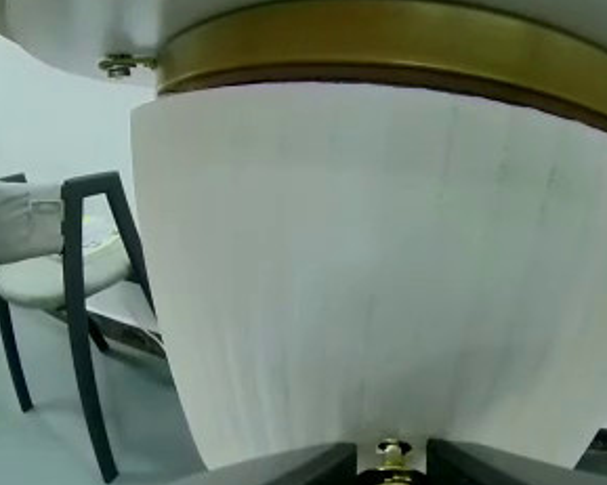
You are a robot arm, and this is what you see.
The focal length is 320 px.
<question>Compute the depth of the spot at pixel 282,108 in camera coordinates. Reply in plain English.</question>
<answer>Roughly 9.4 centimeters from the viewpoint.</answer>
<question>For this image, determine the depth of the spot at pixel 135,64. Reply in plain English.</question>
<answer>The spot at pixel 135,64 sits about 17.4 centimeters away.</answer>
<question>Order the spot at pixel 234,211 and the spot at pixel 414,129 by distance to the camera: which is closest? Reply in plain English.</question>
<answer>I'd say the spot at pixel 414,129.</answer>
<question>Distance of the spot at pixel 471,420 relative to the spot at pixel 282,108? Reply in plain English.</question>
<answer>12.1 centimeters or so.</answer>
